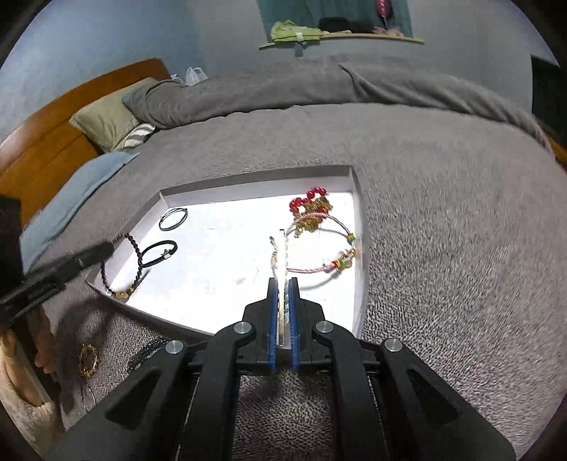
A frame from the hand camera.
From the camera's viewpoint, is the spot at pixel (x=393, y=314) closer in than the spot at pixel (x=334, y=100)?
yes
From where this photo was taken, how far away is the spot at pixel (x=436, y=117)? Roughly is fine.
approximately 39 cm
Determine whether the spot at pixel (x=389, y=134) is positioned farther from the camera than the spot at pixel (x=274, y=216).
yes
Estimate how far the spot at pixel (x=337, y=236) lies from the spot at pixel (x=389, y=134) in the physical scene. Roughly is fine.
approximately 29 cm
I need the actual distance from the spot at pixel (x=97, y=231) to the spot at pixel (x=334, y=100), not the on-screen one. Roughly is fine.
approximately 71 cm
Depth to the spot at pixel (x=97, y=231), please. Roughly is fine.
approximately 35 cm
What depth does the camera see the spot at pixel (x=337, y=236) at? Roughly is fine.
approximately 20 cm
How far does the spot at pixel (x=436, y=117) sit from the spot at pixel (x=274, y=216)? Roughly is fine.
approximately 50 cm
